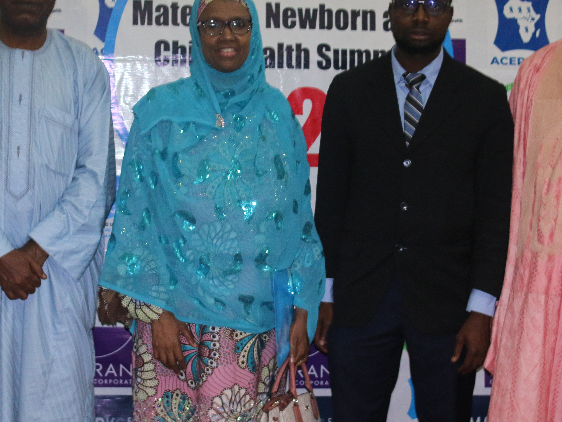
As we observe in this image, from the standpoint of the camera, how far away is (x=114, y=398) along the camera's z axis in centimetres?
326

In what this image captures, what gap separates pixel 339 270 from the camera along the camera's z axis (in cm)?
246

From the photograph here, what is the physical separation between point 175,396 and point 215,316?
280 millimetres

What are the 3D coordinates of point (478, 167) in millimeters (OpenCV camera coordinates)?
(647, -146, 2419)

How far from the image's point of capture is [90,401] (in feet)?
8.00

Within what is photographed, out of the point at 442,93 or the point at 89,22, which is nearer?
the point at 442,93

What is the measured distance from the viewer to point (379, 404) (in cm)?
251

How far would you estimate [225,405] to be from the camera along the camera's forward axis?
87.8 inches

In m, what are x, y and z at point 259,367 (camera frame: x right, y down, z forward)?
(-0.07, 0.49, 2.29)

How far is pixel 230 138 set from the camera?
224 cm

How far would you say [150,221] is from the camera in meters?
2.27

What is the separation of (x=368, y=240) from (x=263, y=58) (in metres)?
0.82

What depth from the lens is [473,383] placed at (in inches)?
97.7

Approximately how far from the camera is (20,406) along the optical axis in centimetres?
232

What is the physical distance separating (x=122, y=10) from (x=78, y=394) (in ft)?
5.61

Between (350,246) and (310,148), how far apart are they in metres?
1.02

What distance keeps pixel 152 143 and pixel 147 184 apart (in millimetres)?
132

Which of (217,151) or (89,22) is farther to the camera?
(89,22)

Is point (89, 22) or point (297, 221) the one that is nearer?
point (297, 221)

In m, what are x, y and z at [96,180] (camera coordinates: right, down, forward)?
(-0.63, -0.10, 2.40)

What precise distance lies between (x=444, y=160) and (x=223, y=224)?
2.46 feet
